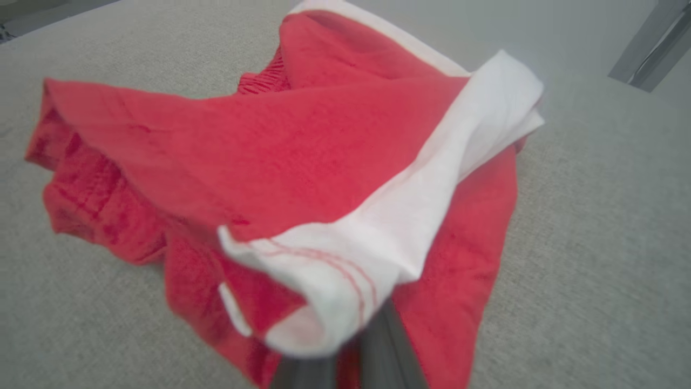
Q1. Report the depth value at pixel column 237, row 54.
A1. around 231 mm

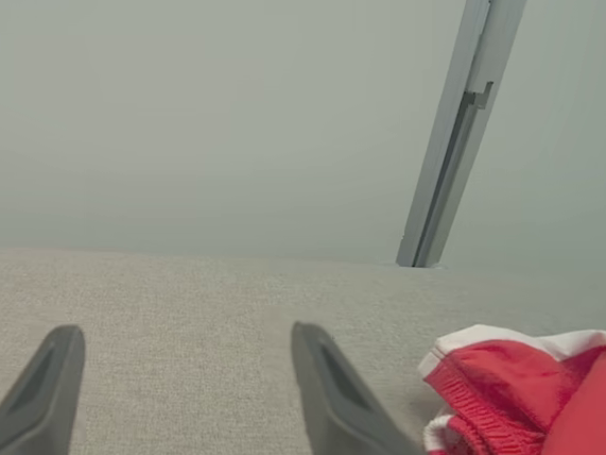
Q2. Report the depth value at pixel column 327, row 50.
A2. around 706 mm

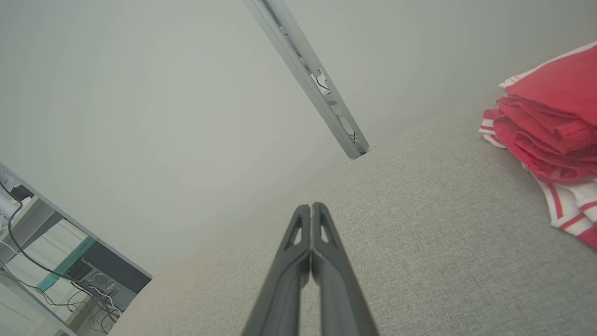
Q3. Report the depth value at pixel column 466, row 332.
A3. around 149 mm

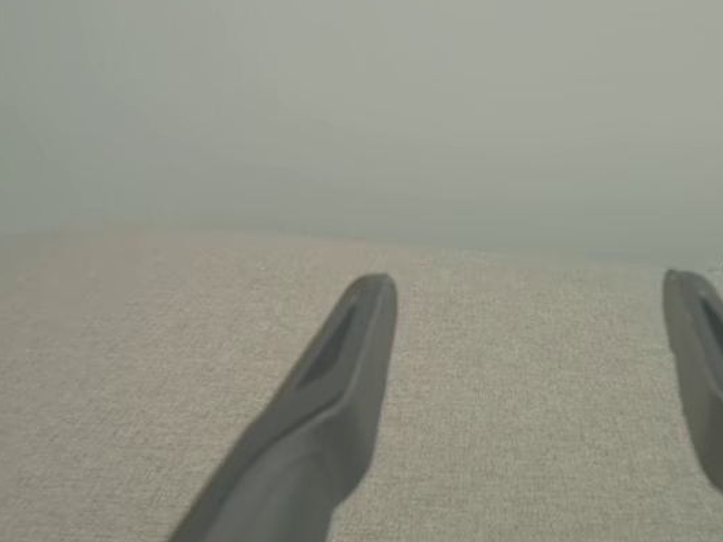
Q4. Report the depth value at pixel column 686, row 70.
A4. around 666 mm

